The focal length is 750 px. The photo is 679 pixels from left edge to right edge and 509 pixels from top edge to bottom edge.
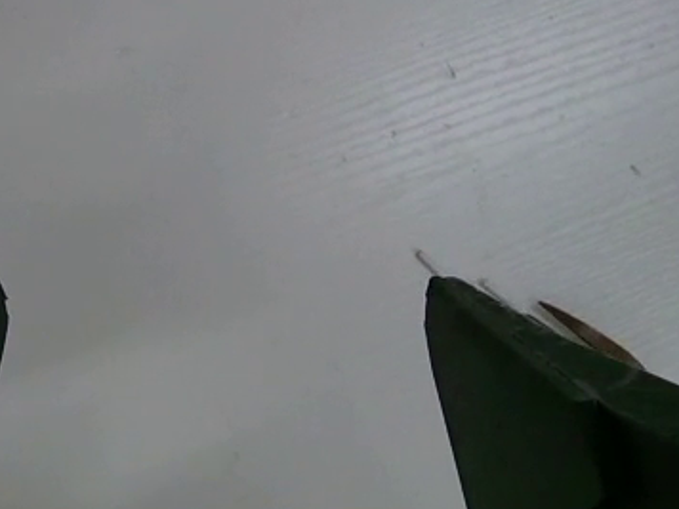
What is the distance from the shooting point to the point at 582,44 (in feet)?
1.01

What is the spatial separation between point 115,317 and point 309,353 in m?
0.08

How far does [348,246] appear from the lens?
29.6 centimetres

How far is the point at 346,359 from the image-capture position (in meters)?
0.29

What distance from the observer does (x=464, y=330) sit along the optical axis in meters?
0.13

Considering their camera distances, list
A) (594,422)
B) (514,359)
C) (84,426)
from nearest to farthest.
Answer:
(594,422), (514,359), (84,426)

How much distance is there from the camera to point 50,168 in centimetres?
29.3

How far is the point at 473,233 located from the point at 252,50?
115mm

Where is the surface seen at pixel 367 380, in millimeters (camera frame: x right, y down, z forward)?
(10, 48, 292)

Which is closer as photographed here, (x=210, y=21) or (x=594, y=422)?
(x=594, y=422)

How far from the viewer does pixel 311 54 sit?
0.30 meters

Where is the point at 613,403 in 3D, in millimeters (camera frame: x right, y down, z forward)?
(30, 16, 87)

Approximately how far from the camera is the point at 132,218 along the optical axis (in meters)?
0.29

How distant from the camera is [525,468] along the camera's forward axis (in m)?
0.10

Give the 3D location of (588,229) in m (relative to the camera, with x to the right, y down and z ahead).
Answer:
(0.094, -0.010, 0.301)

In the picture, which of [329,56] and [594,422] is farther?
[329,56]

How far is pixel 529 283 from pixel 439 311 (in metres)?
0.17

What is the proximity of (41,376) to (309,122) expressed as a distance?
0.485 ft

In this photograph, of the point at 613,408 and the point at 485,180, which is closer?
the point at 613,408

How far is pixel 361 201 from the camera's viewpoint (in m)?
0.30

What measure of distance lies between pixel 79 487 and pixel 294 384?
9.3cm

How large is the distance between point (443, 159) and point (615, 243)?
2.83 inches

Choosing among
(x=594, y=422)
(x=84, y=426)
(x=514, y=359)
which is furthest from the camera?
(x=84, y=426)
